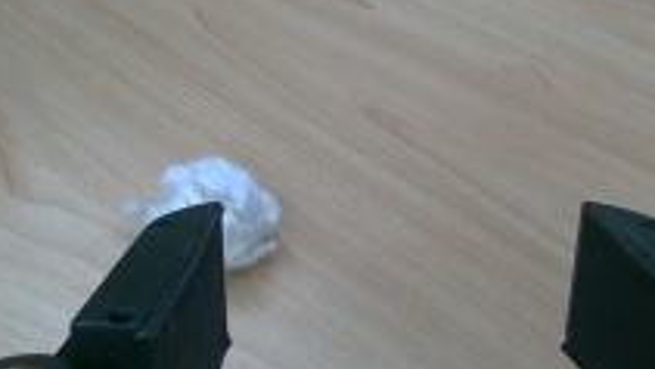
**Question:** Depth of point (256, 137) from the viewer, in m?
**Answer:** 0.244 m

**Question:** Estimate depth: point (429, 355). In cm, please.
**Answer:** 19.5 cm

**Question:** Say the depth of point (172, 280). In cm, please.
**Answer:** 7.9 cm

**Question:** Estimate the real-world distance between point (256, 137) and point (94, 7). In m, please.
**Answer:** 0.101 m

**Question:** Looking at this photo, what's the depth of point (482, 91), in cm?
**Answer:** 26.1 cm

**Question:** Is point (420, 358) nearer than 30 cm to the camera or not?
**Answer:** yes

